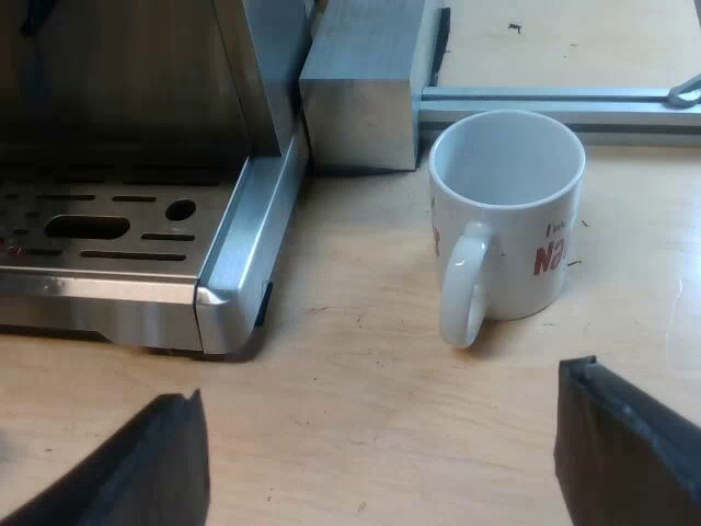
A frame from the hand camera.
The true width of the white mug seen at (506, 214) is 7cm.
